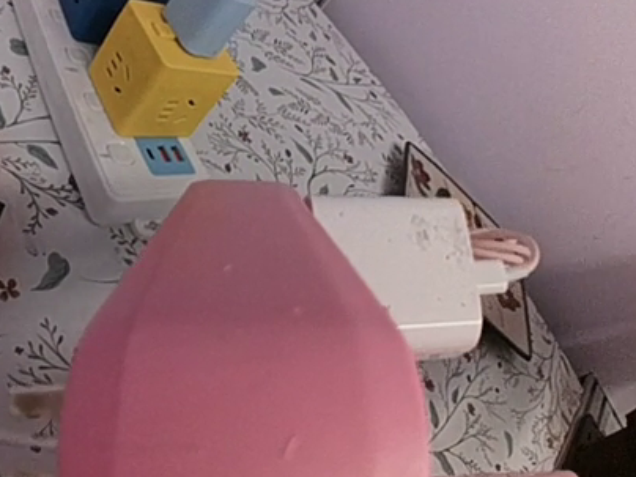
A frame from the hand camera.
[request] Could you tell me how far apart the spot at pixel (564, 348) and the spot at pixel (378, 183) really are?
[reply] 15.3in
[request] what's the real distance the spot at pixel (104, 348) to the spot at pixel (44, 164)
[reply] 10.6in
[request] How far away does the spot at pixel (110, 59) sit from the point where this was shot?
[reply] 11.2in
[request] What's the range from the camera to the spot at pixel (104, 348)?
[reply] 2.0in
[request] When you look at this picture and think about how far things are from the camera, which would you say is nearer, the spot at pixel (44, 164) or the spot at pixel (624, 125)?
[reply] the spot at pixel (44, 164)
[request] So how far away from us is the spot at pixel (62, 342) in this picture?
[reply] 9.1in
[request] Which is nearer in depth, the spot at pixel (378, 183) or the spot at pixel (564, 348)?
[reply] the spot at pixel (378, 183)
[request] How far is the spot at pixel (62, 342) located from the spot at pixel (110, 59)?
[reply] 6.5in
